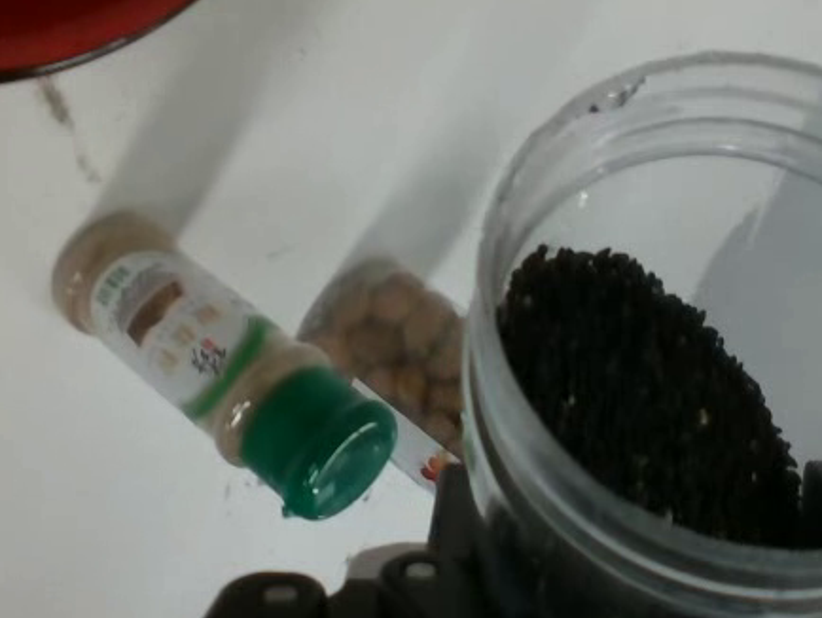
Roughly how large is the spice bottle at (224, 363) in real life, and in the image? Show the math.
Actual span ≈ 10.9 cm
Endpoints: (76, 235), (367, 486)
Apparent span = √((367 − 76)² + (486 − 235)²) = 384 px
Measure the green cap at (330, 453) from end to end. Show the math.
Actual span ≈ 3.6 cm
Endpoints: (267, 396), (367, 486)
Apparent span = √((367 − 267)² + (486 − 396)²) = 135 px
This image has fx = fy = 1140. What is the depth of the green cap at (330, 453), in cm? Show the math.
Distance = focal length × actual span ÷ apparent span = 1140 × 3.6 ÷ 135 = 30.4 cm
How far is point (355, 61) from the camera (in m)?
0.37
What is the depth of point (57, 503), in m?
0.38
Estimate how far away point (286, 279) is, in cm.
40.7
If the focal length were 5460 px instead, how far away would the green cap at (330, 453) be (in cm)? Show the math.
Distance = focal length × actual span ÷ apparent span = 5460 × 3.6 ÷ 135 = 145.6 cm
